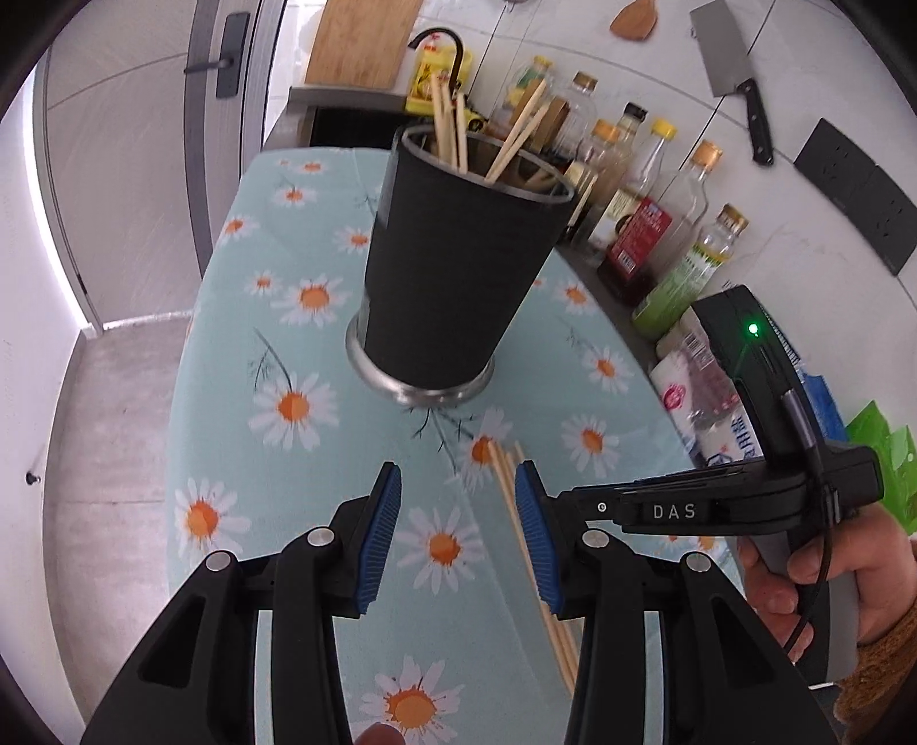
Query: Is the black holder cup small enough across to fit a 4.8 cm opening? Format: JSON
Result: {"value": false}
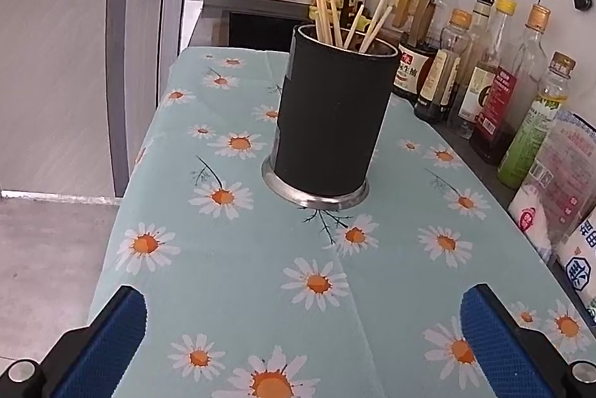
Query: Is the black cylindrical holder small enough across to fit a 4.4 cm opening? Format: JSON
Result: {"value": false}
